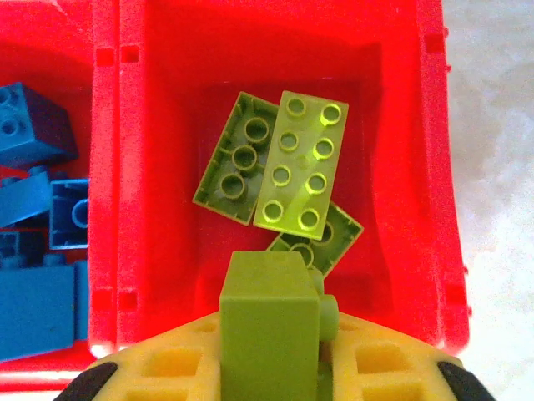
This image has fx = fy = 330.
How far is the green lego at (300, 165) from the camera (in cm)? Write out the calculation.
Real size ≈ 6.3 cm
Edges: (287, 232), (315, 96)
Size in pixels = √((315 − 287)² + (232 − 96)²) = 139 px
Depth = focal length × real size ÷ size in pixels = 330 × 6.3 ÷ 139 = 15.0 cm
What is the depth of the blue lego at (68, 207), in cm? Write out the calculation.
Real size ≈ 3.2 cm
Edges: (68, 248), (69, 180)
Size in pixels = √((69 − 68)² + (248 − 180)²) = 68 px
Depth = focal length × real size ÷ size in pixels = 330 × 3.2 ÷ 68 = 15.5 cm
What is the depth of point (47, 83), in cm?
19.0
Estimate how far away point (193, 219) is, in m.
0.178
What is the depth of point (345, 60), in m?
0.171
